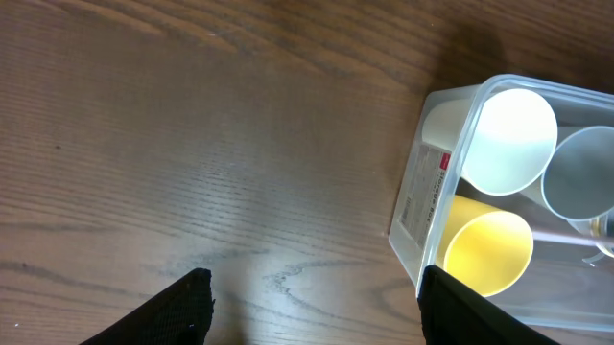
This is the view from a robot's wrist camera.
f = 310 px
[request] Compare the depth of the surface at (329, 312) and the white label. Which is farther? Return JSON.
[reply] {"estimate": "surface at (329, 312)"}
[request] Find the distance between the surface at (413, 116) and the camera. [cm] Return JSON.
[reply] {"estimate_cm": 30.1}
